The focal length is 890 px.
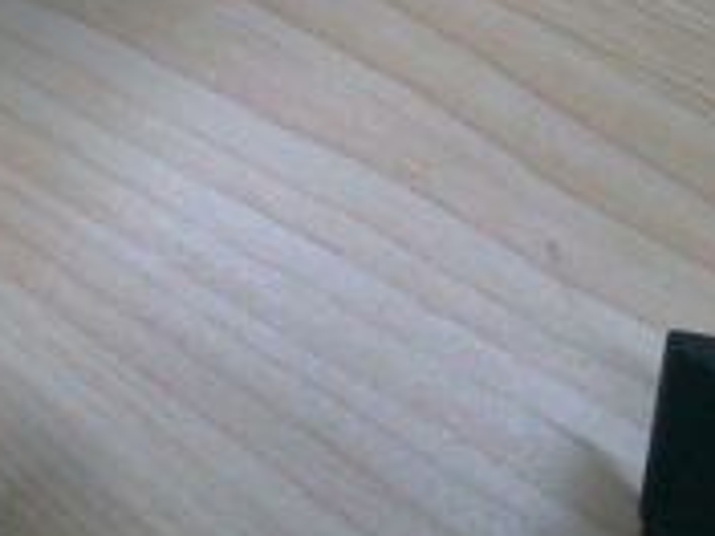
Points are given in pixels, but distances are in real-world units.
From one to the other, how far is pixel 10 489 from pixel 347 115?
0.235 ft

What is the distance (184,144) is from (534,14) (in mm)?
62

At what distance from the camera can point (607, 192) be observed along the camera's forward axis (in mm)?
131

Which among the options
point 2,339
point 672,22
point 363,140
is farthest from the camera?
point 672,22

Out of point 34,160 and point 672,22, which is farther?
point 672,22

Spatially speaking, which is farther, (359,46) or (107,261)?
(359,46)

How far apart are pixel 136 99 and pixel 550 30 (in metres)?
0.066

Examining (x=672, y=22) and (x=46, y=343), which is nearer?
(x=46, y=343)

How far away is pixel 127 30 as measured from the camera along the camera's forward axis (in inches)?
5.44

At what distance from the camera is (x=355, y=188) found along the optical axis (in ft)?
0.414

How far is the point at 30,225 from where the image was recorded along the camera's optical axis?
0.117m

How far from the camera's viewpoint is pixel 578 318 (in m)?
0.119

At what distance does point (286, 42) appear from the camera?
0.460 feet

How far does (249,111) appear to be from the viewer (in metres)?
0.132

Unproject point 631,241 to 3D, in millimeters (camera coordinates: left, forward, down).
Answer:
(-37, 127, -3)

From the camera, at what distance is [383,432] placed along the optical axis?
0.107 meters

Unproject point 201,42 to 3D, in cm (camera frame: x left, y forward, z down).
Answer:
(2.5, 13.8, -3.5)

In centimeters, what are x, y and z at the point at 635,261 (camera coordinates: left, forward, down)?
(-3.7, 12.5, -0.1)

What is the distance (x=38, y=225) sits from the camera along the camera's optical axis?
117 millimetres

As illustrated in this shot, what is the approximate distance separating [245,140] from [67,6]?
0.040 meters

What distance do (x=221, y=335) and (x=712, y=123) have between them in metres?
0.080

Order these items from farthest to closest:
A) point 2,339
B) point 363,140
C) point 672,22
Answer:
1. point 672,22
2. point 363,140
3. point 2,339

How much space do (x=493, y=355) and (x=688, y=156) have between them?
0.046 metres
